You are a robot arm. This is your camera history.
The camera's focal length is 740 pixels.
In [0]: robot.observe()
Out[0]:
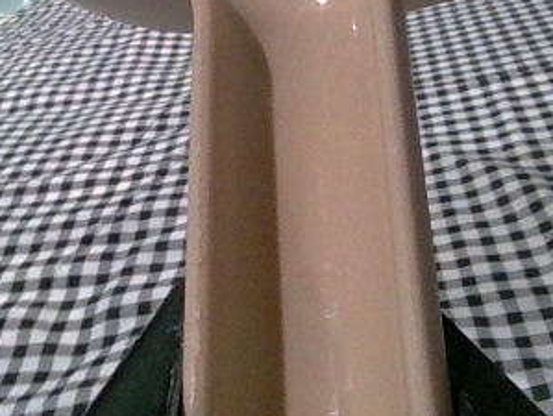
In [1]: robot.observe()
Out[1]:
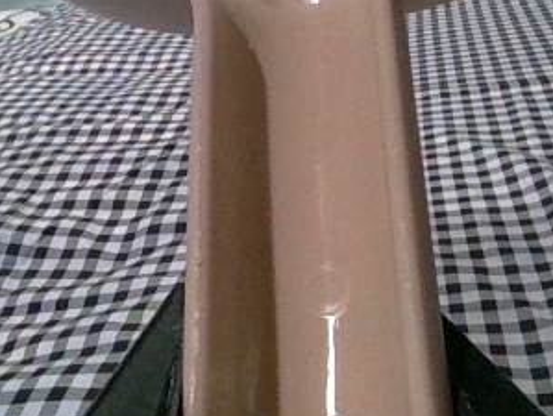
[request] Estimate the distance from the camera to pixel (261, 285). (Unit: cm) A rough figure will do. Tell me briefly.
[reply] Pixel (261, 285) sits 9 cm from the camera.
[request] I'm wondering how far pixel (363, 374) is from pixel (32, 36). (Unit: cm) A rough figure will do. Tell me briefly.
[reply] Between pixel (32, 36) and pixel (363, 374), the distance is 104 cm.
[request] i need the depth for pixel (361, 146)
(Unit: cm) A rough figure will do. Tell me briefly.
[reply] Along the camera's viewing axis, pixel (361, 146) is 10 cm out.
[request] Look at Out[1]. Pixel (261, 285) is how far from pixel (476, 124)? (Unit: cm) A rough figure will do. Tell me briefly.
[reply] The straight-line distance between pixel (476, 124) and pixel (261, 285) is 70 cm.
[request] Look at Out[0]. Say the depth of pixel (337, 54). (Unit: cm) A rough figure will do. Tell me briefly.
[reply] In camera coordinates, pixel (337, 54) has a depth of 10 cm.
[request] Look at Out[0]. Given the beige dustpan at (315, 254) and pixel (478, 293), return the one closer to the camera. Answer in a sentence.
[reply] Between pixel (478, 293) and the beige dustpan at (315, 254), the nearer to the camera turns out to be the beige dustpan at (315, 254).
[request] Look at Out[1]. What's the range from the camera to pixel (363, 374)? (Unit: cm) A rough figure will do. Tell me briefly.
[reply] The camera sees pixel (363, 374) at a depth of 9 cm.
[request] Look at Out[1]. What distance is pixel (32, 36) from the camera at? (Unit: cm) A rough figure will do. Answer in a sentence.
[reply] The estimated depth of pixel (32, 36) from the camera is 103 cm.
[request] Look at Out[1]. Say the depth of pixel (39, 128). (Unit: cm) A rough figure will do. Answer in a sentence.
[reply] The distance from the camera to pixel (39, 128) comes out to 74 cm.
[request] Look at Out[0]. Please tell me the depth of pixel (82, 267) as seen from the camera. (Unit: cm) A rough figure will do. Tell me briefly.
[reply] From the lens, pixel (82, 267) is about 55 cm away.
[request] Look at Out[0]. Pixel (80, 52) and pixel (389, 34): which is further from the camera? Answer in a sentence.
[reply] Of pixel (80, 52) and pixel (389, 34), the one with the larger depth is pixel (80, 52).
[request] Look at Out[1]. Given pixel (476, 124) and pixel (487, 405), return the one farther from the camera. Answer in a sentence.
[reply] Between pixel (476, 124) and pixel (487, 405), the one lying at greater depth is pixel (476, 124).
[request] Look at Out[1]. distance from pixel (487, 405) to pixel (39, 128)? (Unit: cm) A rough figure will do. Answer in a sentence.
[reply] The actual distance between pixel (487, 405) and pixel (39, 128) is close to 72 cm.
